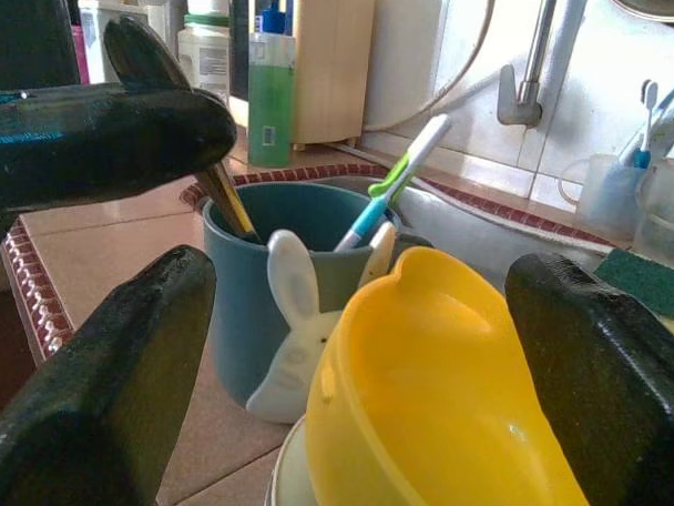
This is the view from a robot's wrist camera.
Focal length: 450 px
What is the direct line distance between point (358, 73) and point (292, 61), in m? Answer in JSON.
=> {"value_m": 0.176}
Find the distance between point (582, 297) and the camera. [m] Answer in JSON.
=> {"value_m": 0.075}
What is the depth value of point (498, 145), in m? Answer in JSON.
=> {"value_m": 0.634}
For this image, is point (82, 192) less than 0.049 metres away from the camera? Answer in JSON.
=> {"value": false}
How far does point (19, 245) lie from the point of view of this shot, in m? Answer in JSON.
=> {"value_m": 0.355}
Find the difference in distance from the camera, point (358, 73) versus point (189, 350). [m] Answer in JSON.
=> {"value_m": 0.649}
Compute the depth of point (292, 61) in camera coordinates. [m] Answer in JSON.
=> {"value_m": 0.590}
